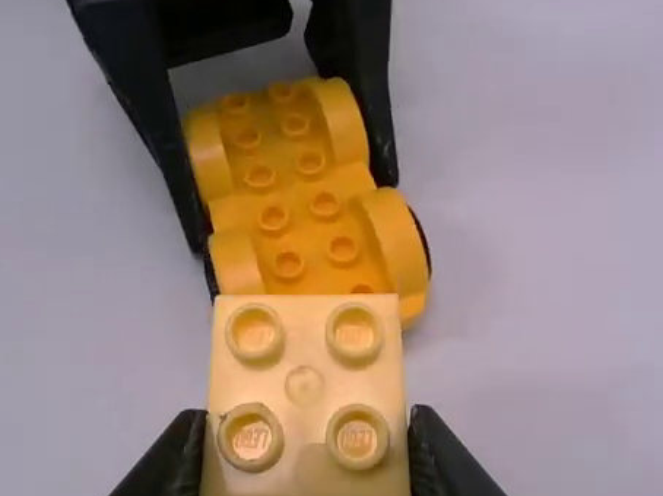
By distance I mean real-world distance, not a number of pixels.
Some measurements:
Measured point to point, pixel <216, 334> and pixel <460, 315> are 100 millimeters apart.
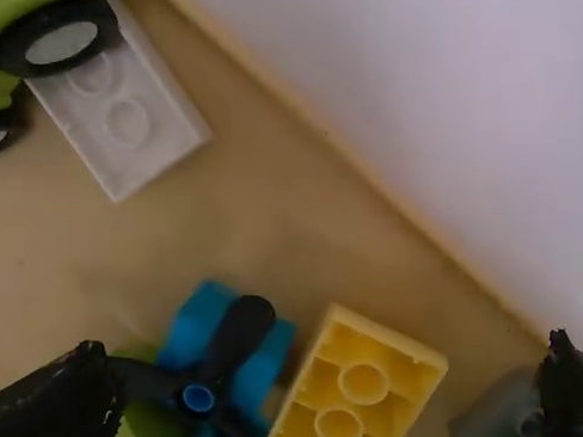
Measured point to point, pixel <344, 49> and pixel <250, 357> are 85 millimeters apart.
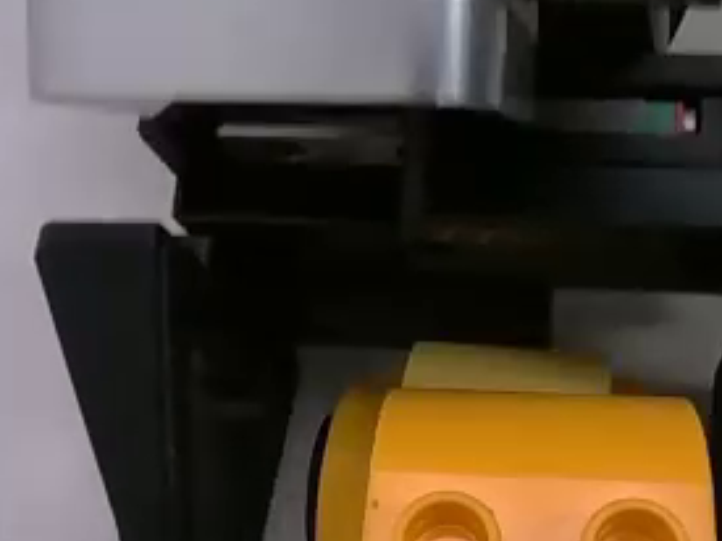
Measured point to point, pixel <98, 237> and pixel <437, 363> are 50 millimeters apart.
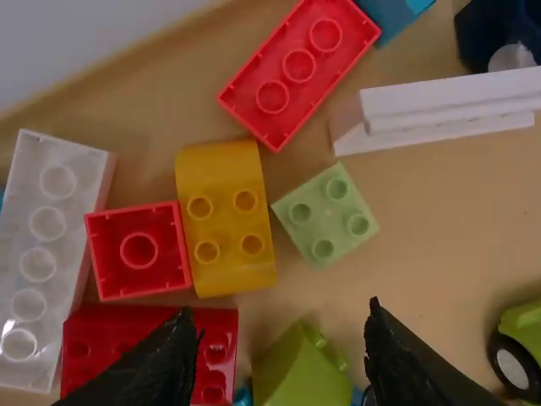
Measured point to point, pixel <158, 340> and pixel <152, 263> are 54 millimeters apart.
